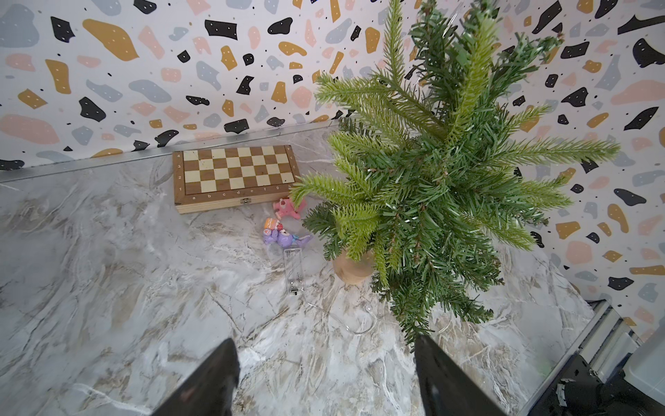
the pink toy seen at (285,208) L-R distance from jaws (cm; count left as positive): 9
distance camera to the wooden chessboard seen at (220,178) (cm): 45
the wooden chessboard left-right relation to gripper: left
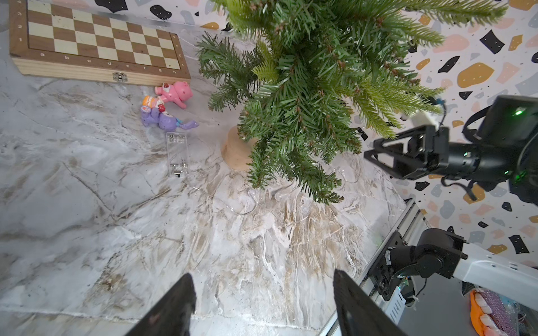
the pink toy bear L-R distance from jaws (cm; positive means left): 17
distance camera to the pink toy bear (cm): 37
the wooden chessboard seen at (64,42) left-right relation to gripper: left
